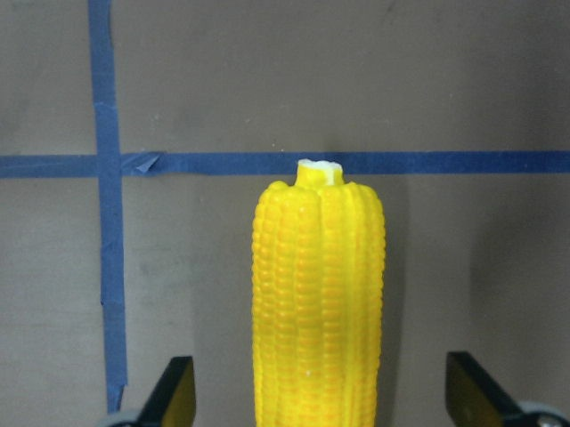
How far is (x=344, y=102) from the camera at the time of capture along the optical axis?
0.590 feet

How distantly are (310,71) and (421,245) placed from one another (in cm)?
9.1

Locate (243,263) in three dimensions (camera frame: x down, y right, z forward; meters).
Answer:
(0.022, -0.019, 0.186)

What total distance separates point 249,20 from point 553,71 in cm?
13.4

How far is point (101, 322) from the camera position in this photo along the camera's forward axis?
187 mm

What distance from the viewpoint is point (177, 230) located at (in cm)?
18.4

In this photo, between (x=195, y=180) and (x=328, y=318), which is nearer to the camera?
(x=328, y=318)

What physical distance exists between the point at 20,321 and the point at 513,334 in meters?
0.23

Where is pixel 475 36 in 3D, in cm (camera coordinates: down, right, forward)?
(-7.7, 8.2, 17.8)

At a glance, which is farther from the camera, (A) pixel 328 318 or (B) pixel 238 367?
(B) pixel 238 367

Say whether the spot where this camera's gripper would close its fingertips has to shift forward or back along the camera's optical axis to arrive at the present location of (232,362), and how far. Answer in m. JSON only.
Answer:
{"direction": "forward", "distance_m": 0.029}

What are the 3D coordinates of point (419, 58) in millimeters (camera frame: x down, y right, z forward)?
(-68, 57, 178)

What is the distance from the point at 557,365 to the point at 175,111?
8.28 inches

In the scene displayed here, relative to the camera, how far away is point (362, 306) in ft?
0.49

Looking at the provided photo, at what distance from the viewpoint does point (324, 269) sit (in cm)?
14.4

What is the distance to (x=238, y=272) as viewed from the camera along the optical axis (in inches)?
7.32

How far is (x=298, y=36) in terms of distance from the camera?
0.18 metres

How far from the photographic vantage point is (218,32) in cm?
17.6

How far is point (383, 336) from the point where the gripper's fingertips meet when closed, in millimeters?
44

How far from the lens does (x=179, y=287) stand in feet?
0.61

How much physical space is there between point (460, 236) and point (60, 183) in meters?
0.18

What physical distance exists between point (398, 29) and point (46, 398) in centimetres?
22.9

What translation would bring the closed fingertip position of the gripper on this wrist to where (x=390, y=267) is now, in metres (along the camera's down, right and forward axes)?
(-0.034, 0.035, 0.027)

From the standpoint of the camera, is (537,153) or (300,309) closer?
(300,309)

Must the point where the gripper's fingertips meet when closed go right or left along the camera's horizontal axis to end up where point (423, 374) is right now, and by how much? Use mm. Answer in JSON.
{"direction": "right", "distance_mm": 52}
